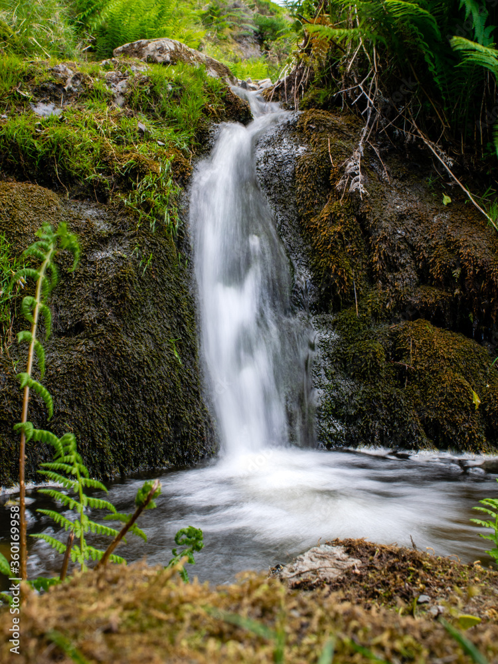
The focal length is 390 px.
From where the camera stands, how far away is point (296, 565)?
146 cm

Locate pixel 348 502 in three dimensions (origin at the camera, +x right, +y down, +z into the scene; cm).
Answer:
(61, 106, 238)

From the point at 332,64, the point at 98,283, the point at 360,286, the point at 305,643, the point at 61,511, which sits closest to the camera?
the point at 305,643

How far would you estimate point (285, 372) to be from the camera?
3703 mm

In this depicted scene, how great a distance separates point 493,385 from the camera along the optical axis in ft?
11.9

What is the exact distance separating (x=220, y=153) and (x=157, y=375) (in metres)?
2.96

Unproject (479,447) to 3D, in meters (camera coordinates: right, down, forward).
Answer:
(2.01, 1.01, 3.36)

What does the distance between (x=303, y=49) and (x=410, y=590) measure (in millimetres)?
6234

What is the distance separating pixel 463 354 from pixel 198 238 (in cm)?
284

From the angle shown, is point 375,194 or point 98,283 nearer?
point 98,283

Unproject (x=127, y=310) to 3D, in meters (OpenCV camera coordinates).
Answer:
(-1.01, -0.18, 3.19)

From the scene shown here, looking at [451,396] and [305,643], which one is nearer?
[305,643]

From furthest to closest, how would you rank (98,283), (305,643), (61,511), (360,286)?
(360,286) > (98,283) > (61,511) > (305,643)

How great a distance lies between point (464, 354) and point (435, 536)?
2.23 meters

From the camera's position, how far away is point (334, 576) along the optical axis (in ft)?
4.31

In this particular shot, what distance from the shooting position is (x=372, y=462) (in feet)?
10.6

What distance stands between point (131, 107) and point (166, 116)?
41cm

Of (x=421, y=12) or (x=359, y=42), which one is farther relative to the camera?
(x=359, y=42)

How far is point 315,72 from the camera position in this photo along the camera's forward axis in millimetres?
5082

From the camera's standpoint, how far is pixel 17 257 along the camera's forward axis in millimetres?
2982

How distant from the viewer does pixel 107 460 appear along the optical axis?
2.85 meters

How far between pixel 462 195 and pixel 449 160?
43 cm

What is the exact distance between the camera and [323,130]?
176 inches
